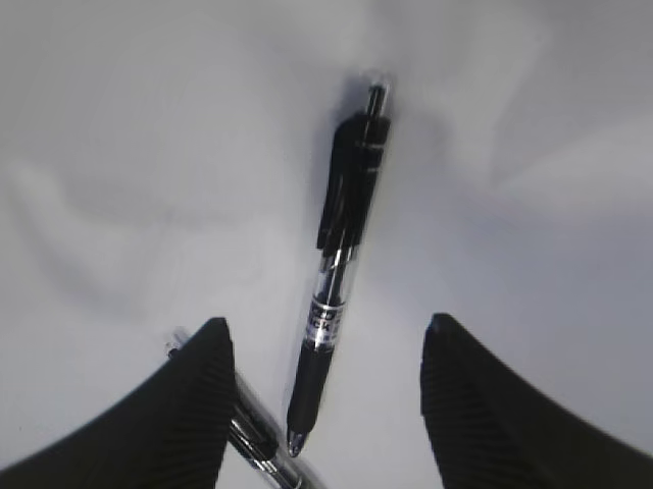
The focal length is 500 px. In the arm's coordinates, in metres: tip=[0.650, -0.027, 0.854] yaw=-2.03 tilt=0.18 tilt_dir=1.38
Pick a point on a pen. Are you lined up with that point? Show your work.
Pen: at (359, 138)
Where the gripper would land: (346, 238)
Gap right in the picture ≈ 0.002 m
Gap up in the picture ≈ 0.034 m
Picture right, in the arm's axes = (cos(yaw), sin(yaw)) = (cos(-2.03), sin(-2.03)) = (-0.443, -0.896)
Picture up, in the arm's axes = (-sin(yaw), cos(yaw)) = (0.896, -0.443)
Move = gap right × picture right + gap up × picture up = 0.002 × (-0.443, -0.896) + 0.034 × (0.896, -0.443) = (0.030, -0.017) m
Goal = tip + move = (0.650, -0.027) + (0.030, -0.017) = (0.680, -0.044) m
Length of the move = √(0.030² + (-0.017)²) = 0.034 m
Lined up (within 0.02 m)? 0.034 ≥ 0.02, so no
